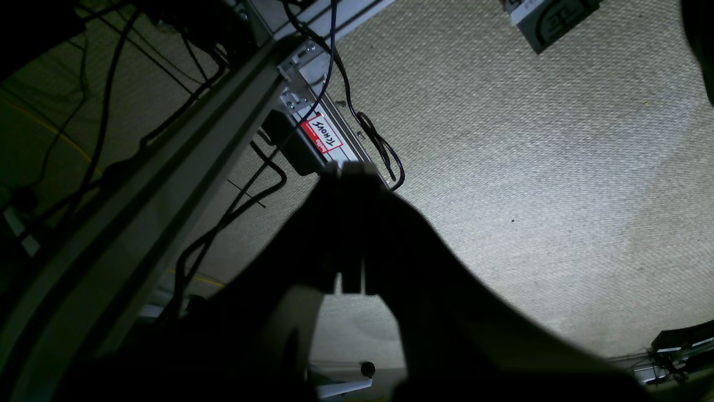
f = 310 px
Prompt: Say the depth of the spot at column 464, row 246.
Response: 0.813 metres

